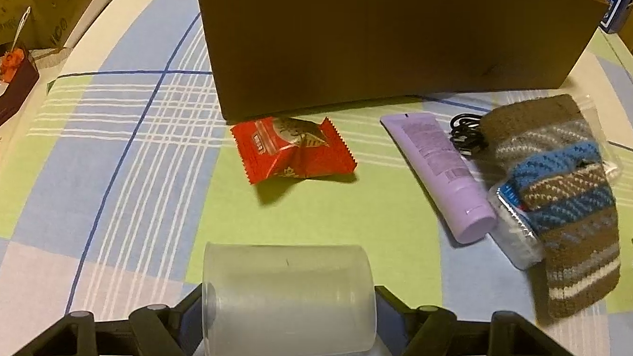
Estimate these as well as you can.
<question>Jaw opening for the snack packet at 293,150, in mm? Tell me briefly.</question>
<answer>Around 37 mm across.</answer>
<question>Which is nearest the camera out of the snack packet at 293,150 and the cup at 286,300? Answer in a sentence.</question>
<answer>The cup sits closer.</answer>
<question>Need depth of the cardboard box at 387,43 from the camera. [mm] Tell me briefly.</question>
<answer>Roughly 201 mm.</answer>
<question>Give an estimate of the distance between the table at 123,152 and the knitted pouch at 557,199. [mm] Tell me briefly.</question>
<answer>roughly 284 mm</answer>
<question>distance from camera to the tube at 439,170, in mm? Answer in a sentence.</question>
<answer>Its depth is about 201 mm.</answer>
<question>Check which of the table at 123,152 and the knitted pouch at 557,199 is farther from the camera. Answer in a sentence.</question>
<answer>The table is the more distant one.</answer>
